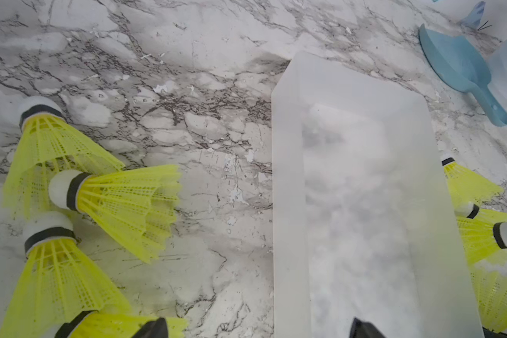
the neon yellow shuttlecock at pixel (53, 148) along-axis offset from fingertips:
8 centimeters
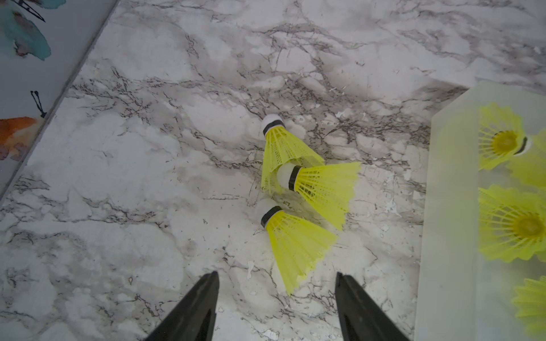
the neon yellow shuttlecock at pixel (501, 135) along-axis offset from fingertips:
11 centimeters
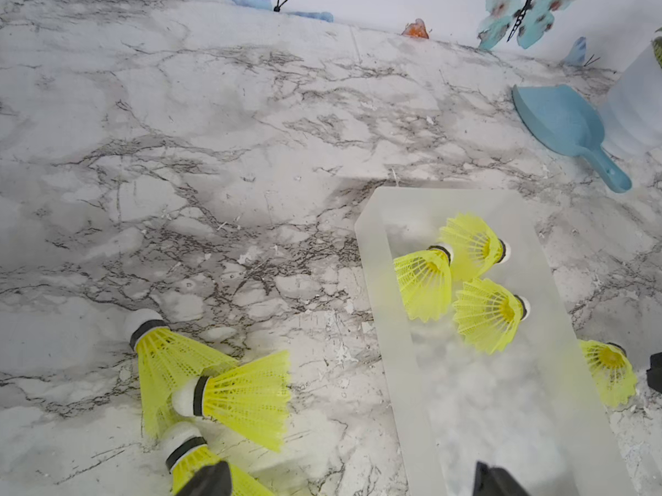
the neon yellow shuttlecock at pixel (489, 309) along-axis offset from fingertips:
23 centimeters
